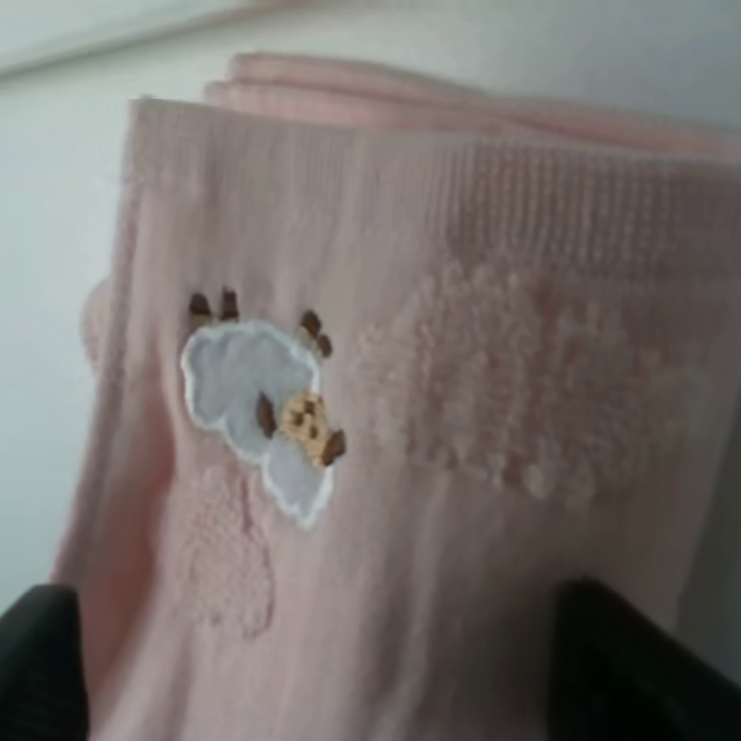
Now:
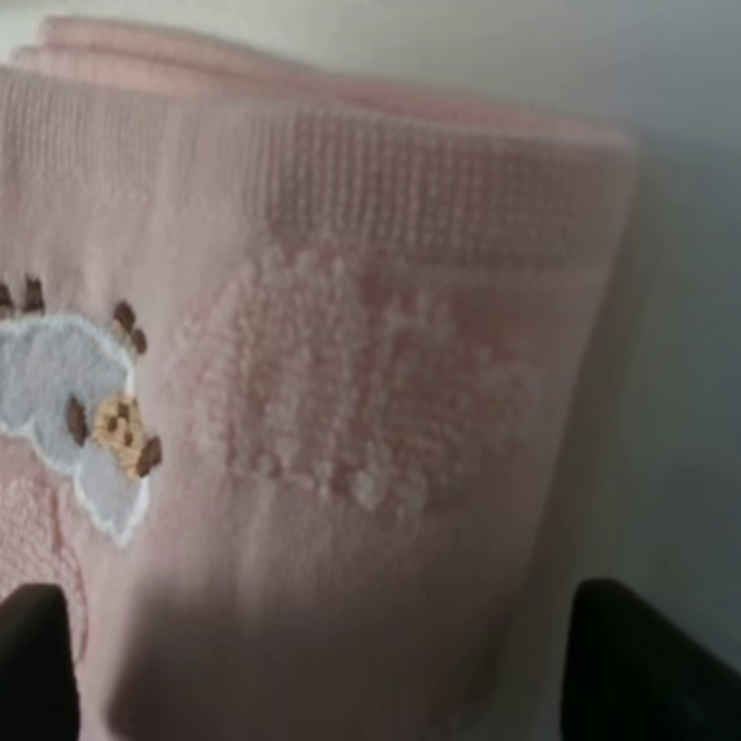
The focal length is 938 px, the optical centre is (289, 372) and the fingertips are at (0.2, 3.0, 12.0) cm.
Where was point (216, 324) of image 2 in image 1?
[399, 331]
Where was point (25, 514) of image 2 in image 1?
[219, 498]
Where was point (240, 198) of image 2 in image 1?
[422, 219]
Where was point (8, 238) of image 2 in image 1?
[207, 256]
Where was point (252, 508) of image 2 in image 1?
[429, 495]
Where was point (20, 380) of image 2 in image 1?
[216, 380]
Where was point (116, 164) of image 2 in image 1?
[305, 190]
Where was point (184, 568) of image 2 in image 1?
[364, 549]
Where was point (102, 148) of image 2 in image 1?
[293, 177]
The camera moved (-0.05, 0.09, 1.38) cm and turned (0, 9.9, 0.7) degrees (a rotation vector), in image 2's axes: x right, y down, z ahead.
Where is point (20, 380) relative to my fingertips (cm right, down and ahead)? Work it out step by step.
Same point in image 1: (216, 380)
Lens distortion: small, but the point shifts too little to triangulate reliably
Depth ~ 13.9 cm
Right of the camera = (x - centre x) * depth / focal length = (20 - 289) * 13.9 / 938 = -4.0 cm
Down from the camera = (y - centre y) * depth / focal length = (380 - 372) * 13.9 / 938 = 0.1 cm
Offset = (right, down, depth) - fingertips = (-4.0, 0.1, 13.9) - (0.2, 3.0, 12.0) = (-4.2, -2.9, 1.9) cm
If I closed now, would that point be between the fingertips? no
